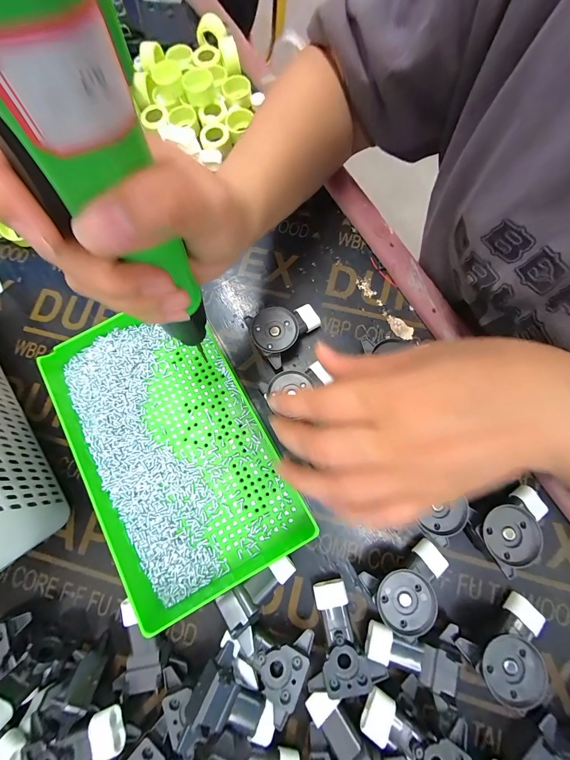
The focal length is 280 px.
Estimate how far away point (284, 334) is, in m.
0.25
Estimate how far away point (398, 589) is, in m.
0.21
